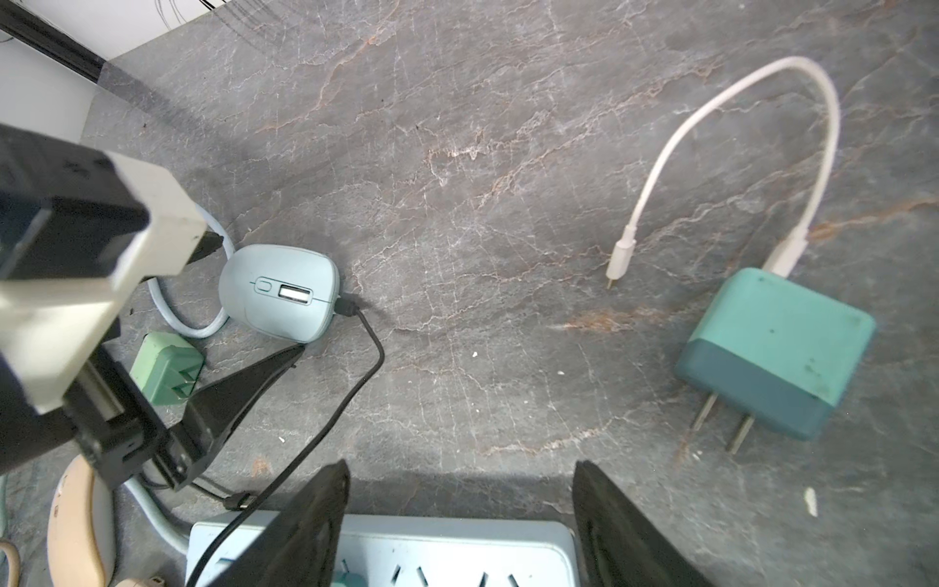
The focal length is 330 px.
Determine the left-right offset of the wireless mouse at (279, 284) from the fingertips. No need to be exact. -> Left by 12 centimeters
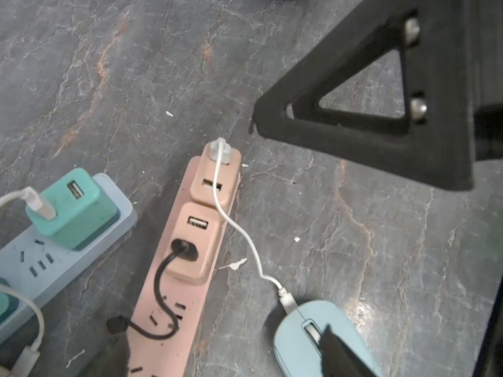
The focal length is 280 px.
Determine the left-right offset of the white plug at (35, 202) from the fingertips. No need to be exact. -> Left by 10 centimeters
